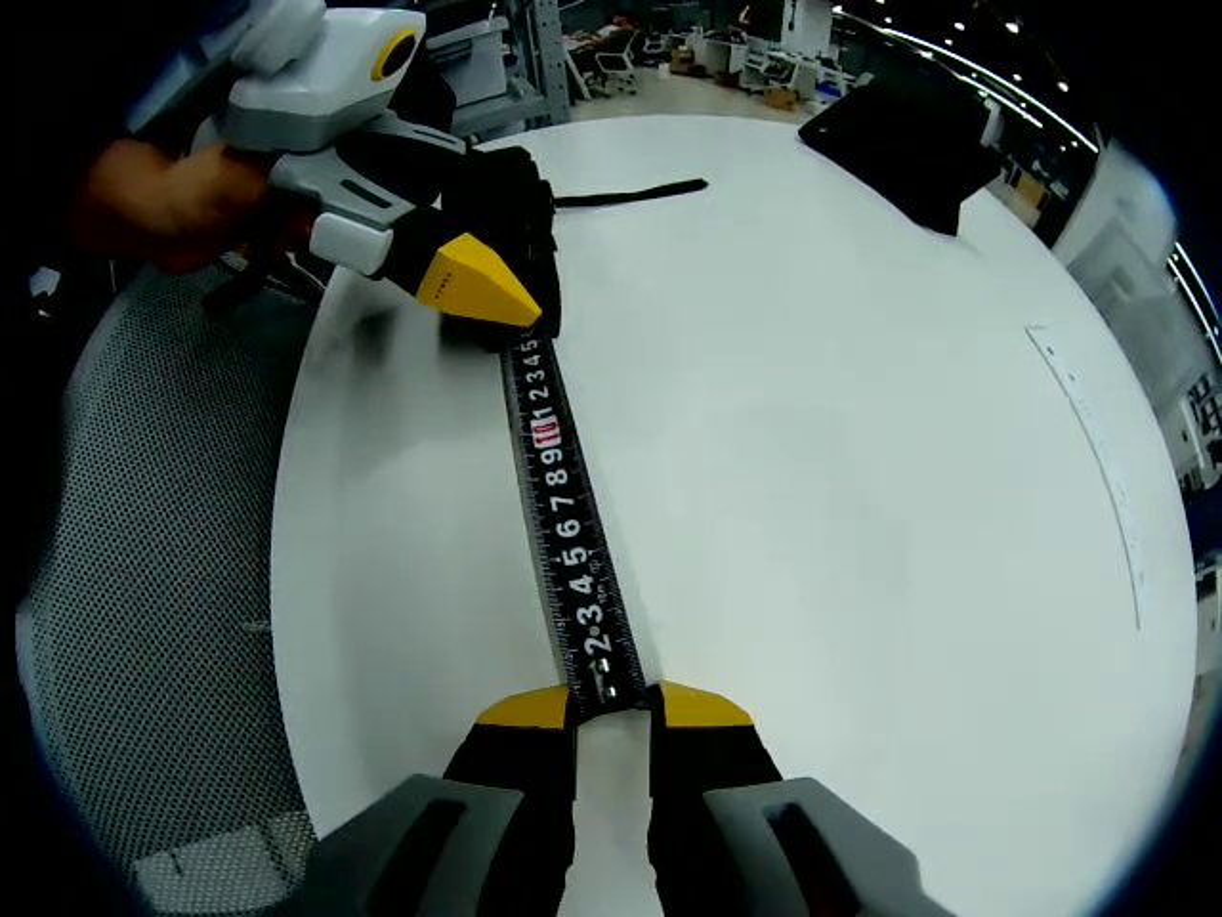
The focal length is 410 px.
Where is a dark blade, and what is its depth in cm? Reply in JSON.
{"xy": [569, 541], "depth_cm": 12.6}
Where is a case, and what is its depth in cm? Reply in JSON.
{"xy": [501, 214], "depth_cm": 15.1}
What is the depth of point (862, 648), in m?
0.127
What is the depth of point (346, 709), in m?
0.122
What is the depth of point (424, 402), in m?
0.179
